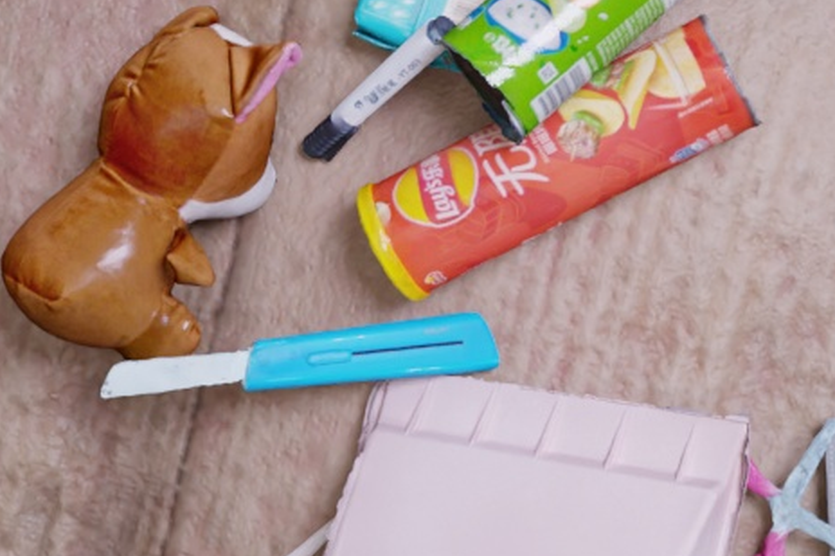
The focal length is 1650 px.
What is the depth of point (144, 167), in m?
0.836
